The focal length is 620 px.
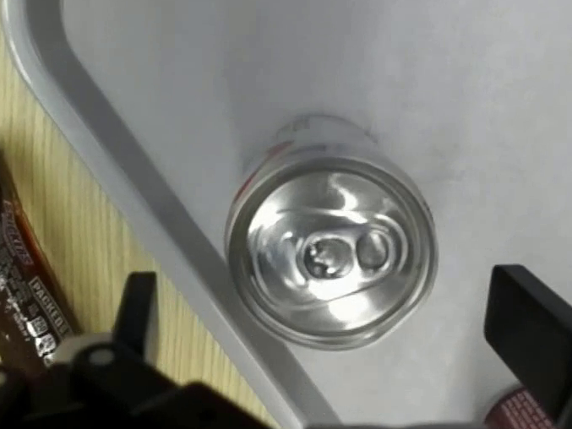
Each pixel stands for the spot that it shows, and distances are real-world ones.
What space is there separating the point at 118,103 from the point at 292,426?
158 mm

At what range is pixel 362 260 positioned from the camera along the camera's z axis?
159 millimetres

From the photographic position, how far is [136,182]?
0.250 m

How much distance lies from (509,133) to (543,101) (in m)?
0.017

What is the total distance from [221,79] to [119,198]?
0.064 metres

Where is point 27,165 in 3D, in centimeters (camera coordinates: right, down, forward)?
(-11.5, -2.2, 26.5)

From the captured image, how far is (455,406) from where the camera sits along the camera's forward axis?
28.7cm

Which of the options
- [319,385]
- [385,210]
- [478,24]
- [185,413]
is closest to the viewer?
[185,413]

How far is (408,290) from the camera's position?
162 mm

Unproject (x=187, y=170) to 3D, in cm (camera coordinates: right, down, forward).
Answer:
(-4.2, -1.9, 26.2)

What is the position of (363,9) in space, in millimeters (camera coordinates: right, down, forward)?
(29, -79, 248)

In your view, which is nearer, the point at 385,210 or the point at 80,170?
the point at 385,210

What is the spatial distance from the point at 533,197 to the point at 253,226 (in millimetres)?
149

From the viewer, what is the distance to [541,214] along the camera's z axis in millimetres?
266

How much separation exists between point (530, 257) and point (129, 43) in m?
0.188

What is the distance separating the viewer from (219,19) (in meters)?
0.249

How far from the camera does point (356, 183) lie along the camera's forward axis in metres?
0.157

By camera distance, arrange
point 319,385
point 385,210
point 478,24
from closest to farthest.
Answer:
point 385,210 < point 478,24 < point 319,385

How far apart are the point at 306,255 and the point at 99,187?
0.141 m

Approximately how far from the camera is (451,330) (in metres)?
0.278

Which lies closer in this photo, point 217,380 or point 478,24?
point 478,24

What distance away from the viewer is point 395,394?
0.286 m

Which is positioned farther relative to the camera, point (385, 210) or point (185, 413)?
point (385, 210)
